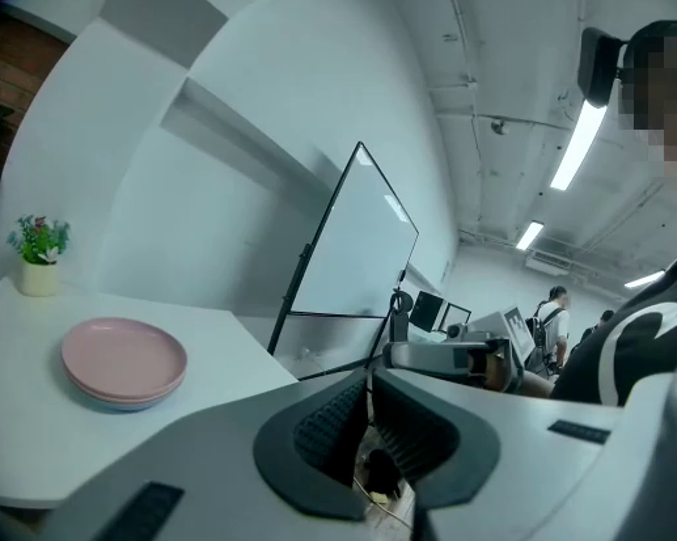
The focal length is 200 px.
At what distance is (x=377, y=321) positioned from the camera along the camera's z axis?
2.43 metres

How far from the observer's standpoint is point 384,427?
9.1 centimetres

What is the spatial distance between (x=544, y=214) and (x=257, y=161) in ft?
14.53

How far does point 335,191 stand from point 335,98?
1.828 ft

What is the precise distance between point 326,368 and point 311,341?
500 mm

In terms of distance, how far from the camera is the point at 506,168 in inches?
83.12

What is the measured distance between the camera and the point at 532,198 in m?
2.30

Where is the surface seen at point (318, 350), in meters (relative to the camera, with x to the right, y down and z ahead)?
(-0.182, 0.697, 1.672)

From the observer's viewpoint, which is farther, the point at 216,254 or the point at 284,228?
the point at 284,228

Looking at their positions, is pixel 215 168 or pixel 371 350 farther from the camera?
pixel 371 350

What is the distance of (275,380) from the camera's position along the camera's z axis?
0.49 m

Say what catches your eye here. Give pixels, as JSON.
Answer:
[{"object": "plates", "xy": [125, 363]}]

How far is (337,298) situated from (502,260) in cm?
495.2

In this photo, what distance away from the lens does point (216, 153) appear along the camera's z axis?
73.8cm

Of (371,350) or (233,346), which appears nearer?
(233,346)

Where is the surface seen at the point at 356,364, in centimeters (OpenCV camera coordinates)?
(20.3, 115.1, 226.7)

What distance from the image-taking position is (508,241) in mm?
3677

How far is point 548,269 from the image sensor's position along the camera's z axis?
3.13 meters
